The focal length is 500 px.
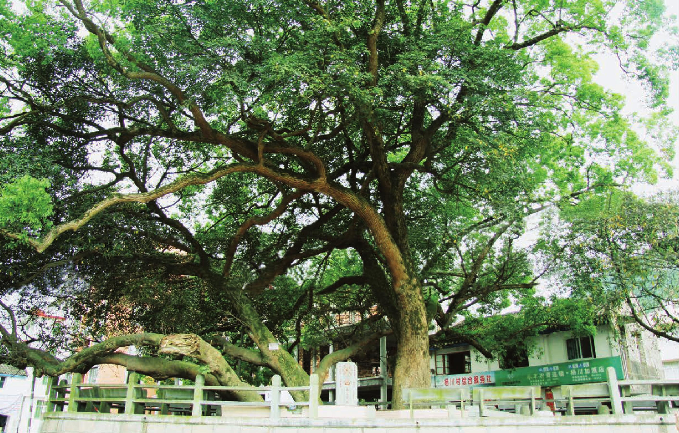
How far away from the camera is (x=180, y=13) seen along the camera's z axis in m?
10.9

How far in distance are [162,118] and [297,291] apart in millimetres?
7685

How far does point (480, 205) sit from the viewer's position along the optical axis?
1477 centimetres

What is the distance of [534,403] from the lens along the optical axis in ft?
31.7

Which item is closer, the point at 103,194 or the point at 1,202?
the point at 1,202

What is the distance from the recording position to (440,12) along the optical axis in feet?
46.3

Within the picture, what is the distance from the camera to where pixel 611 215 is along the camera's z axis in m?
13.6

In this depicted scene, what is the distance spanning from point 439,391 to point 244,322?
588 centimetres

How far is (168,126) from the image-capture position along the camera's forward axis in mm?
14789

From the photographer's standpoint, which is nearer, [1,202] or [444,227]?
[1,202]

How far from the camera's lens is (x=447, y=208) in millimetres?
16359

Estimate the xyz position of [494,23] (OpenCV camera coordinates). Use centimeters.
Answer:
(503, -627, 1636)

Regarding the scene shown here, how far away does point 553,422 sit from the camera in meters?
8.73

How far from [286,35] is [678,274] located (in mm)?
11812

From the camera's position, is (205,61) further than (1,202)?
Yes

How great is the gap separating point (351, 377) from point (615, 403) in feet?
16.2

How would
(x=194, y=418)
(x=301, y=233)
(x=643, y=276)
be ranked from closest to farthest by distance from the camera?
(x=194, y=418), (x=643, y=276), (x=301, y=233)

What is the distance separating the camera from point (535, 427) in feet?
28.6

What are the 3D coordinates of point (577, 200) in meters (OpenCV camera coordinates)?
(8.10, -0.54, 17.12)

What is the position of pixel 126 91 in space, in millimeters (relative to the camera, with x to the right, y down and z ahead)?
(-5341, -3143, 12648)

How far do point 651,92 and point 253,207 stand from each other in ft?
40.2

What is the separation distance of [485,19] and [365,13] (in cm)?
341

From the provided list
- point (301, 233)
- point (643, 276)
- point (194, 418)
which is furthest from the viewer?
point (301, 233)
